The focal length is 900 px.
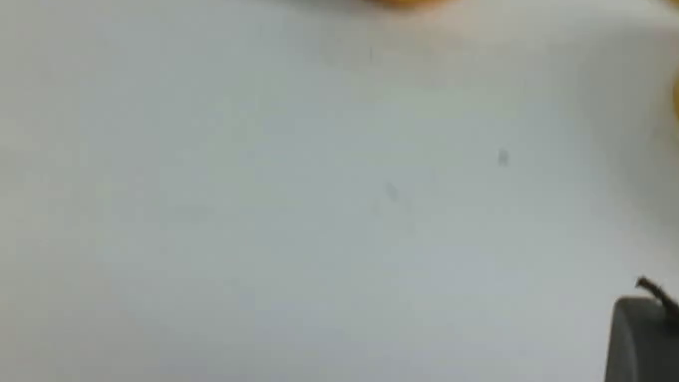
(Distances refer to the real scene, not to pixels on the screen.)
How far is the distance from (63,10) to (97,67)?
36 millimetres

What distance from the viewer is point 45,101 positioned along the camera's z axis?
1.012 feet

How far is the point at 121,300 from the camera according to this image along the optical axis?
0.259 m

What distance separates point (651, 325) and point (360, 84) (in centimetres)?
27.4

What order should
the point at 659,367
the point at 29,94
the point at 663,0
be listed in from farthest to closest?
1. the point at 663,0
2. the point at 29,94
3. the point at 659,367

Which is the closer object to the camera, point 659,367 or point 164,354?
point 659,367

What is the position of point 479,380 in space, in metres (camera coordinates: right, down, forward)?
(0.042, 0.057, 0.273)

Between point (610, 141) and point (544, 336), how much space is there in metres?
0.133

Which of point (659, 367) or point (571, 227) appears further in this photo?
point (571, 227)

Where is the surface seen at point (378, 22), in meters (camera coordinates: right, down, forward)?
(0.018, -0.078, 0.410)

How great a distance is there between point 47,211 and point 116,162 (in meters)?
0.031

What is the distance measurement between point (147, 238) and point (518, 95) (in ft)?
0.635

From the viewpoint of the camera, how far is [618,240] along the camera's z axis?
34.3cm

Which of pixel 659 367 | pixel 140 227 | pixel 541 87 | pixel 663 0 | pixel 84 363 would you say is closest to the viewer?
pixel 659 367

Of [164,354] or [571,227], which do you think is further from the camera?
[571,227]

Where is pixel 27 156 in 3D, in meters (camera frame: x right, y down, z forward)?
(-0.097, -0.011, 0.289)

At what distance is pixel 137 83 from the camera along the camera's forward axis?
32.9 cm

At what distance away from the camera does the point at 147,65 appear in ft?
1.110

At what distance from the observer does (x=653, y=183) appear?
38.1cm

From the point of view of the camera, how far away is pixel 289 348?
263mm

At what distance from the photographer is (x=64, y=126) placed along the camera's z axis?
0.994 feet

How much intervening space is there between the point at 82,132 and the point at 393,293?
115mm

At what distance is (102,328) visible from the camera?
0.250 meters
